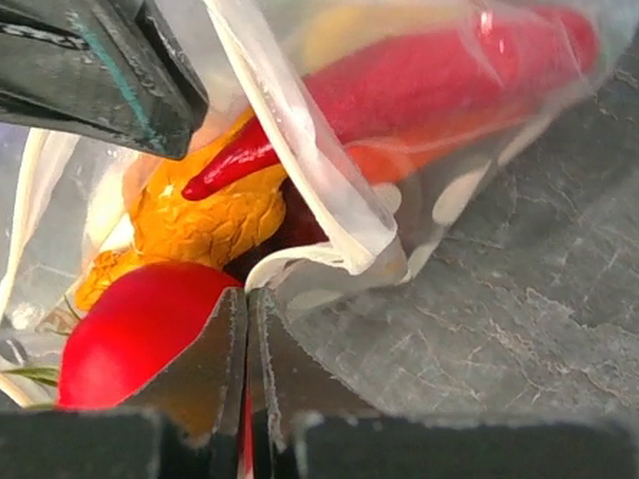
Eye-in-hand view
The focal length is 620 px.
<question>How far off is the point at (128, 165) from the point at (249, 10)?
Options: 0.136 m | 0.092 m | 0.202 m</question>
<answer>0.092 m</answer>
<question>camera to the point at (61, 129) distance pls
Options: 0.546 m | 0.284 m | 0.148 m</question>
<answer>0.148 m</answer>
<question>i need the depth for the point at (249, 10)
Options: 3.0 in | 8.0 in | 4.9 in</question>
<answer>4.9 in</answer>
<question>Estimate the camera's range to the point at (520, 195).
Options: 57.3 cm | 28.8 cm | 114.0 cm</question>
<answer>28.8 cm</answer>
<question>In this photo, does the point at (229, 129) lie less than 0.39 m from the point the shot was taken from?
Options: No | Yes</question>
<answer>Yes</answer>
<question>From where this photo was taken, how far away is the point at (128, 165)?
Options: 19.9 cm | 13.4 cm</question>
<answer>19.9 cm</answer>
